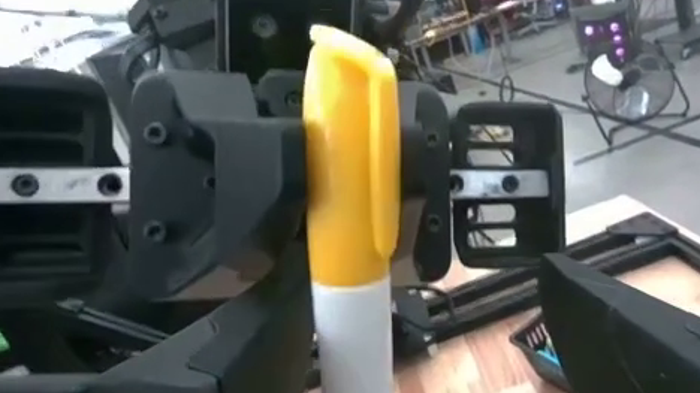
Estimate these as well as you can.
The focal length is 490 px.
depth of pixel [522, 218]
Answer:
It's 17.0 cm away.
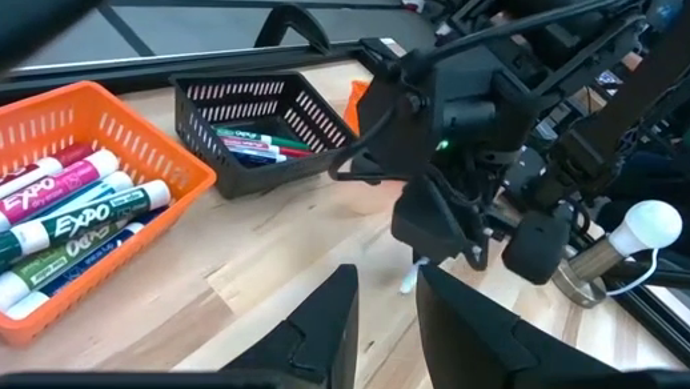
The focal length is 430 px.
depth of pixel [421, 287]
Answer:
It's 10.1 cm away.
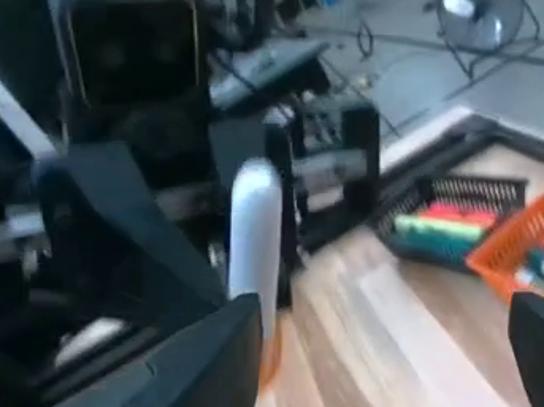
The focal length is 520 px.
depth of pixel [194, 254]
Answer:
It's 14.4 cm away.
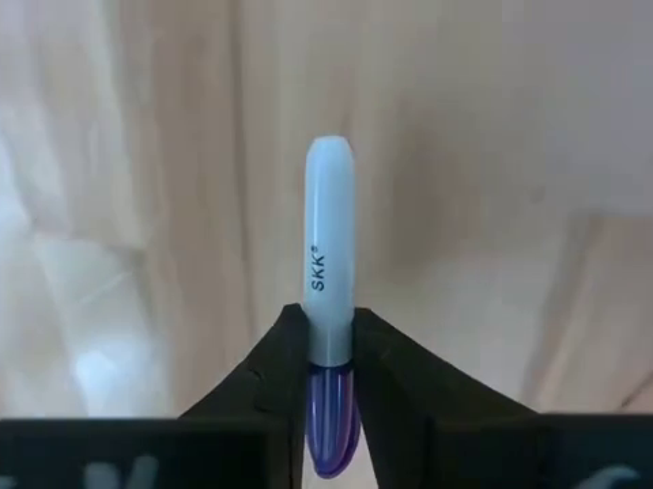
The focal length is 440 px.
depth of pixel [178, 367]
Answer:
It's 15.3 cm away.
